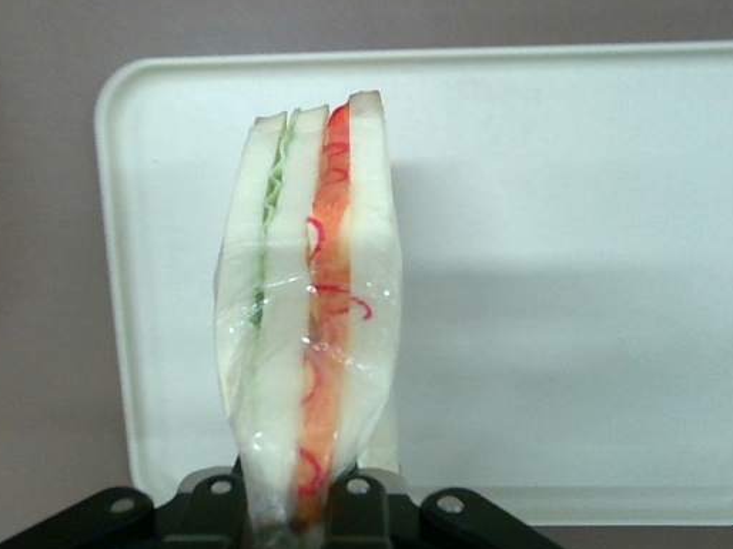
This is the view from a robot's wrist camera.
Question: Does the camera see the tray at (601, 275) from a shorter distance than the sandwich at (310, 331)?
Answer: no

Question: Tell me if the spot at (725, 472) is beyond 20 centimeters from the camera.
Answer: yes

